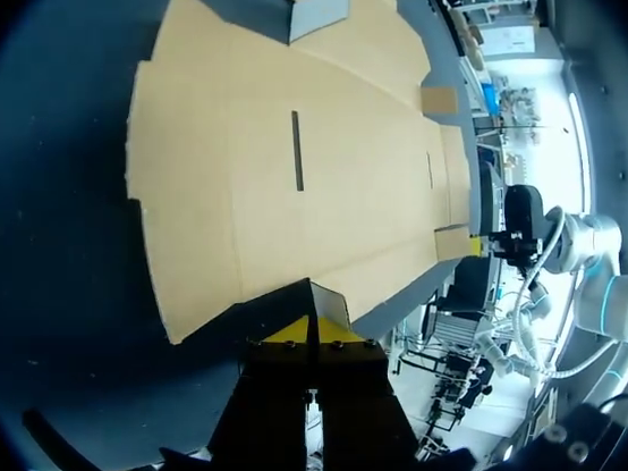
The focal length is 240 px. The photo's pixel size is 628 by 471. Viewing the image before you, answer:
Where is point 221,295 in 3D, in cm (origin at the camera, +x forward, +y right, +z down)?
(9.5, -4.0, 2.6)

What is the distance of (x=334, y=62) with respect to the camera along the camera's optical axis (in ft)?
0.438

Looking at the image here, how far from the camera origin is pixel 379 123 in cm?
17.0

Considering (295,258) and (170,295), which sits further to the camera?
(295,258)

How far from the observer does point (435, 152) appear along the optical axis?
259 millimetres

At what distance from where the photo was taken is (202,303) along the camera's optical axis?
8.9 cm

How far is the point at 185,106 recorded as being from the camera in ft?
0.247

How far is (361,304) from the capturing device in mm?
166

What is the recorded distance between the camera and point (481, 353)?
130.5cm

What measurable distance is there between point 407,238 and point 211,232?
0.573 feet

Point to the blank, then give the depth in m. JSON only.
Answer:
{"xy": [280, 148], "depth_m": 0.111}

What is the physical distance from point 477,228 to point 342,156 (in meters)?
0.561

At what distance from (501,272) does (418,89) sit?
4.135 meters

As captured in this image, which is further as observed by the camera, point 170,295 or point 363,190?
point 363,190

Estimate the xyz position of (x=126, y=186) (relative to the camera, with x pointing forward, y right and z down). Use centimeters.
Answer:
(6.6, -6.8, -1.8)

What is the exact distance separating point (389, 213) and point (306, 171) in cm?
9.0

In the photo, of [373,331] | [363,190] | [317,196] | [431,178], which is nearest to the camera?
[317,196]

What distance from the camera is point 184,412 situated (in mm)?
80
